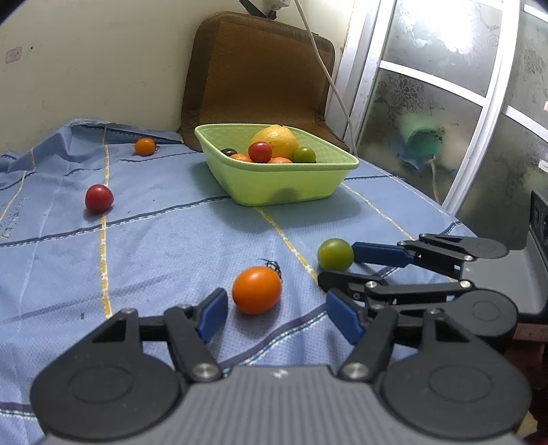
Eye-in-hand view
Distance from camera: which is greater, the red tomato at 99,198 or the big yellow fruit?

Of the red tomato at 99,198 and the big yellow fruit, the camera is farther from the big yellow fruit.

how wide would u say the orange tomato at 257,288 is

To grasp the orange tomato at 257,288, the gripper must open about 0.030 metres.

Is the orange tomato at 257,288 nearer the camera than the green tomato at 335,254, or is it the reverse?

The nearer to the camera, of the orange tomato at 257,288 and the green tomato at 335,254, is the orange tomato.

